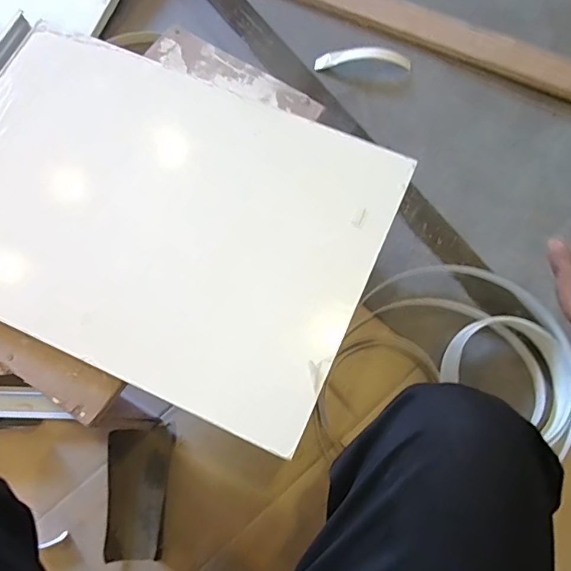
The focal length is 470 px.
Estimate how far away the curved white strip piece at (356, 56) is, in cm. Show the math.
Edges: (314, 62), (410, 60)
Real span: about 18.0 cm
Apparent span = sqrt((410 - 314)^2 + (62 - 60)^2) = 96 px
Depth = focal length * real span / apparent span = 470 * 18.0 / 96 = 88.1 cm
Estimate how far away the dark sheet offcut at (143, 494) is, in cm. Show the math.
Edges: (141, 430), (137, 560)
Real span: about 18.6 cm
Apparent span = sqrt((141 - 137)^2 + (560 - 430)^2) = 130 px
Depth = focal length * real span / apparent span = 470 * 18.6 / 130 = 67.2 cm
